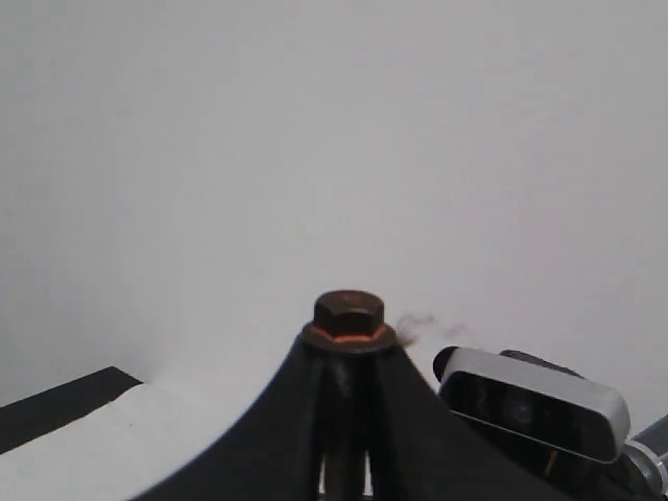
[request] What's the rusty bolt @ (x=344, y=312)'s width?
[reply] 0.6 inches
